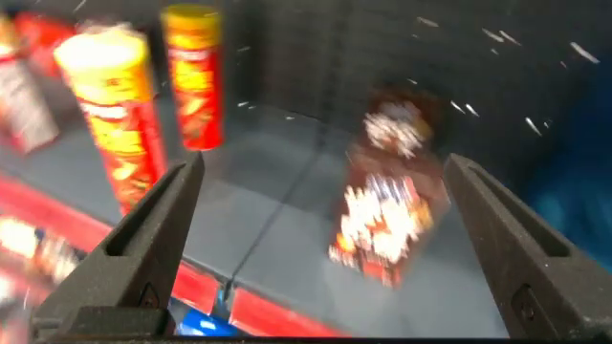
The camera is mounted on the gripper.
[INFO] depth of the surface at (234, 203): 43.3 centimeters
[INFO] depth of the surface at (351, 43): 43.2 centimeters
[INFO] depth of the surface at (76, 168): 45.0 centimeters
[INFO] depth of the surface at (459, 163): 11.7 centimeters
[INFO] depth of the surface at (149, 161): 34.4 centimeters
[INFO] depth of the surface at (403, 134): 42.4 centimeters
